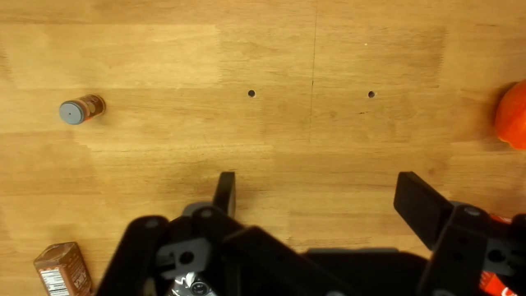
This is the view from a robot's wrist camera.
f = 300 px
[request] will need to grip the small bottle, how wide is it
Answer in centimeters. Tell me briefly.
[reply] Looks like 2.8 cm.
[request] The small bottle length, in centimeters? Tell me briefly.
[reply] It's about 5.7 cm long.
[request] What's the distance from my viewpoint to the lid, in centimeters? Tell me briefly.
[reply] The lid sits about 39.9 cm away.
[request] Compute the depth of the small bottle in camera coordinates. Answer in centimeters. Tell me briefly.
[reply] 34.9 cm from the camera.
